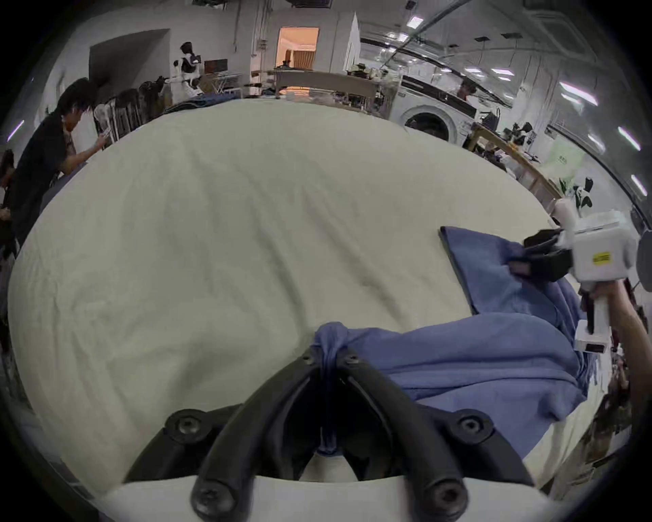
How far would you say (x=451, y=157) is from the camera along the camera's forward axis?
1.529 ft

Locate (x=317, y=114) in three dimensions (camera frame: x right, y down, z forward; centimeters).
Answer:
(-2.7, -44.6, 47.7)

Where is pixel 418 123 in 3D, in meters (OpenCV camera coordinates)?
(0.637, -0.955, 1.014)

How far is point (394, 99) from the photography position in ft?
2.98

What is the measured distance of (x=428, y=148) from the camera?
45.6 cm

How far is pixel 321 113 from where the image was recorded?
0.50 m

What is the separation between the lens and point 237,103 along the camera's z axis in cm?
53.6

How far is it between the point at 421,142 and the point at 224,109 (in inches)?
25.04

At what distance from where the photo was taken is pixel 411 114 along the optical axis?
3.169 feet

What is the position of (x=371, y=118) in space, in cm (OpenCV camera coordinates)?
(16.6, -52.7, 57.7)

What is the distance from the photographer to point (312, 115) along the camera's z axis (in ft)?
1.52

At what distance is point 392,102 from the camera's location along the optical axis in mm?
934

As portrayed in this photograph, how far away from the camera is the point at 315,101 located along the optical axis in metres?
1.35
